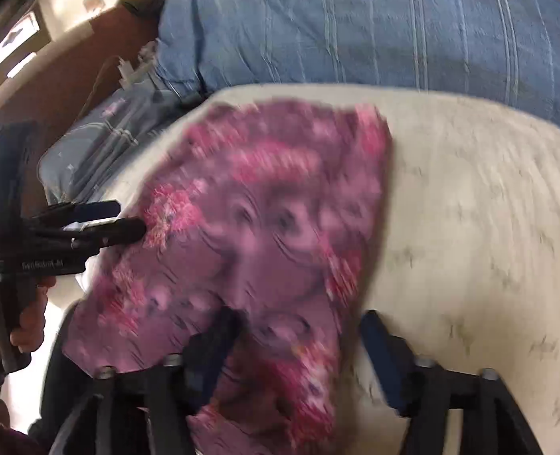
Is the spot at (278,204) in front of the white charger at (127,72), as seen from the camera? (yes/no) -> Yes
Is the spot at (271,402) in front of the spot at (257,188), as seen from the camera? (yes/no) -> Yes
Is the spot at (491,269) in front of the spot at (487,356), as seen from the camera? (yes/no) -> No
So how far away from us is the spot at (135,159) in this picture? Measure in centimetres. -> 39.4
Quick one: depth of the spot at (319,55)? Measure in centimetres. -> 38.1
Between the spot at (319,55) and the white charger at (127,72), what's the distance? Measure in centimetres. -> 61.8
